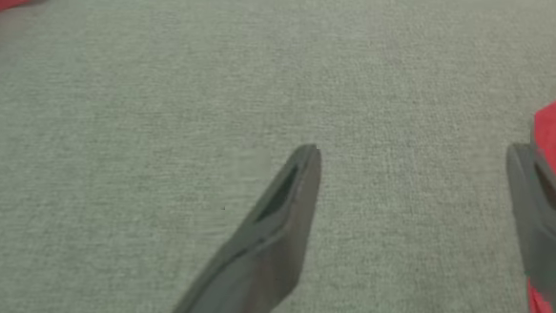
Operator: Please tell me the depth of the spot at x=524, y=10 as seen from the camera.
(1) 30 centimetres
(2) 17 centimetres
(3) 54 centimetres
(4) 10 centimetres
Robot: 1
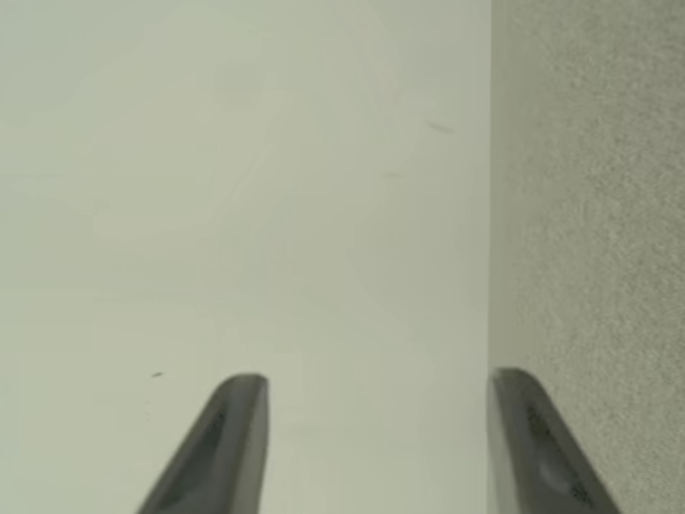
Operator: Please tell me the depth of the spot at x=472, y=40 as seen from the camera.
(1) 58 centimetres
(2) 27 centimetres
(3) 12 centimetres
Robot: 1
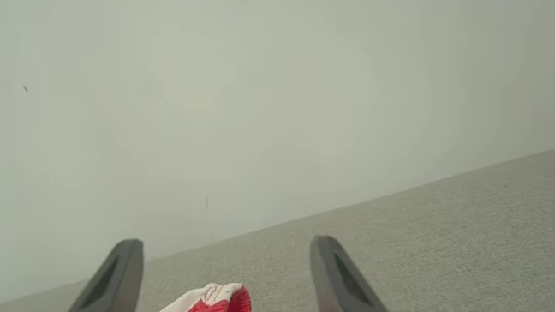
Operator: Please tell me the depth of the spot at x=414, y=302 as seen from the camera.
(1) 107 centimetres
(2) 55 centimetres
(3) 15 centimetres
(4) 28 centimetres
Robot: 4
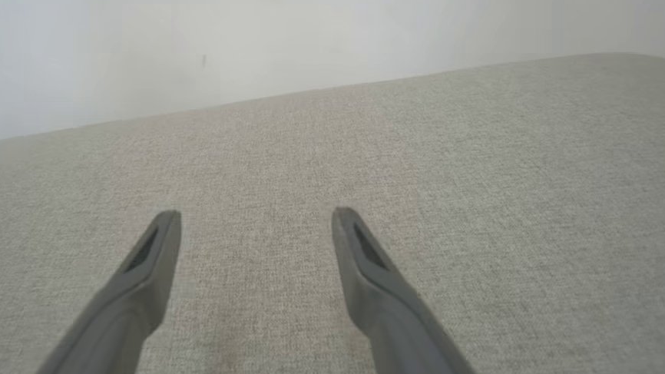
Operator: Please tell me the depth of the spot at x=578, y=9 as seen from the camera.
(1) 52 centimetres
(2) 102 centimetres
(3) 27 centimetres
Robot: 1
